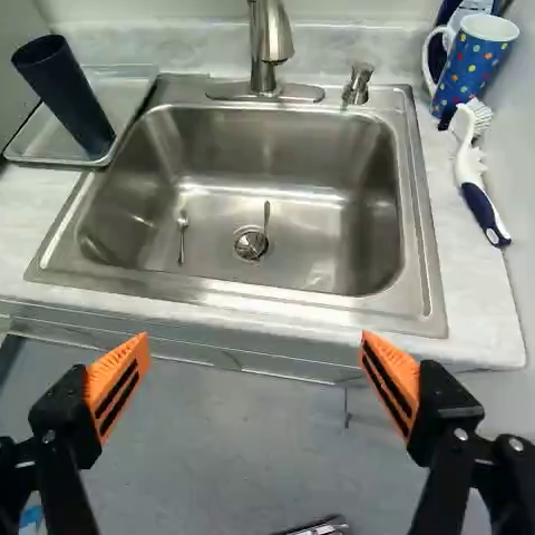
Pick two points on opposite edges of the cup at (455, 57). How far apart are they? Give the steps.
Real size: about 12.9 cm
Edges: (426, 38), (489, 79)
Apparent size = sqrt((489 - 426)^2 + (79 - 38)^2) = 75 px
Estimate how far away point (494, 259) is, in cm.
38.2
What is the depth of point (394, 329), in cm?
35.2
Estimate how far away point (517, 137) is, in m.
0.368
